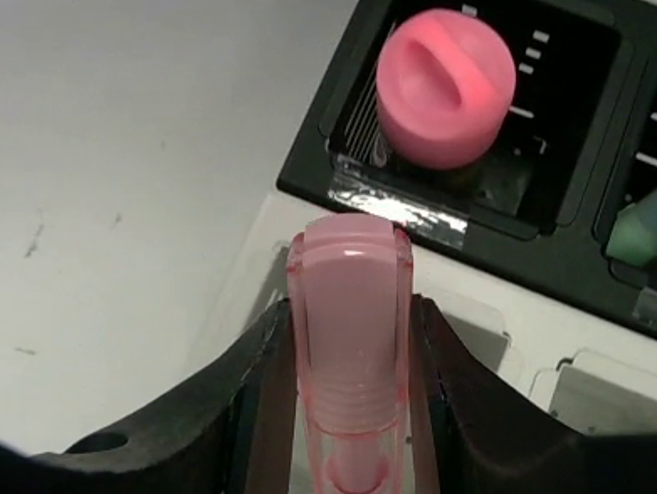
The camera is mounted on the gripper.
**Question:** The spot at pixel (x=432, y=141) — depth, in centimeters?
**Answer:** Approximately 19.2 centimeters.

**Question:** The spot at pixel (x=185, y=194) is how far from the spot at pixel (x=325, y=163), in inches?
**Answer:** Approximately 6.1 inches.

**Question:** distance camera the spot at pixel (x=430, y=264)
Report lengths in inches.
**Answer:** 7.8 inches.

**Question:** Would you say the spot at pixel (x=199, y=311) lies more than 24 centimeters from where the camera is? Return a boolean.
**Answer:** true

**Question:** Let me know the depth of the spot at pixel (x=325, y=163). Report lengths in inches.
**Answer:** The camera is 8.2 inches from the spot at pixel (x=325, y=163).

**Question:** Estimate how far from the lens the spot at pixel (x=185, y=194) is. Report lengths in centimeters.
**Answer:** Depth: 34.6 centimeters.

